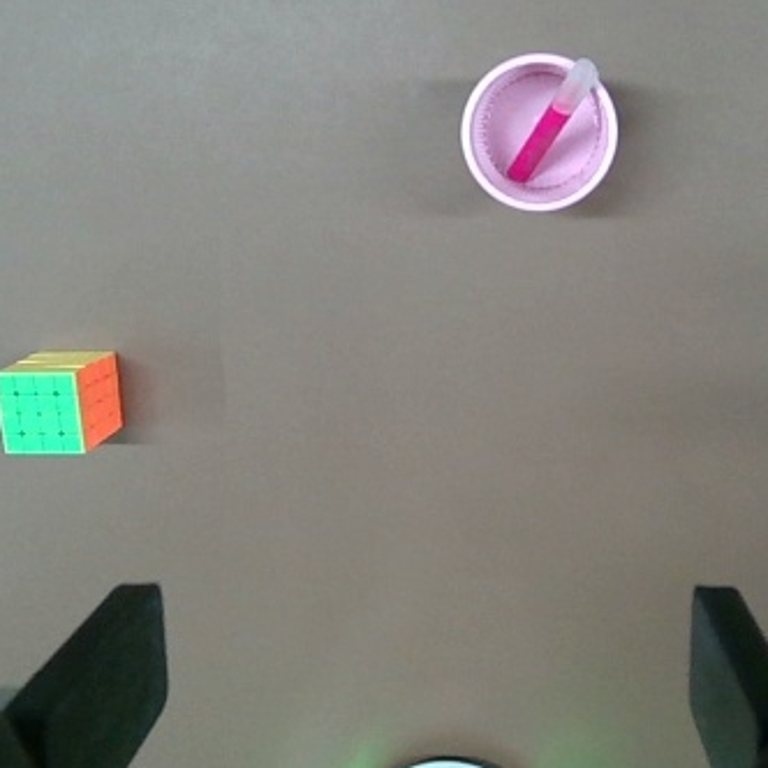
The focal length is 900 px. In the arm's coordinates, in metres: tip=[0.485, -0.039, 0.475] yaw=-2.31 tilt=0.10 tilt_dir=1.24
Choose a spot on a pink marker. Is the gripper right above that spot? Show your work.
Pink marker: at (579, 79)
Going straight down, the gripper lands at: (534, 304)
Offset right in the picture ≈ 0.031 m
Offset up in the picture ≈ 0.142 m
Picture right, in the arm's axes = (cos(yaw), sin(yaw)) = (cos(-2.31), sin(-2.31)) = (-0.674, -0.739)
Picture up, in the arm's axes = (-sin(yaw), cos(yaw)) = (0.739, -0.674)
Move = offset right × picture right + offset up × picture up = 0.031 × (-0.674, -0.739) + 0.142 × (0.739, -0.674) = (0.084, -0.119) m
Target = tip + move = (0.485, -0.039) + (0.084, -0.119) = (0.569, -0.158) m
Length of the move = √(0.084² + (-0.119)²) = 0.146 m
Lined up (within 0.02 m)? 0.146 ≥ 0.02, so no
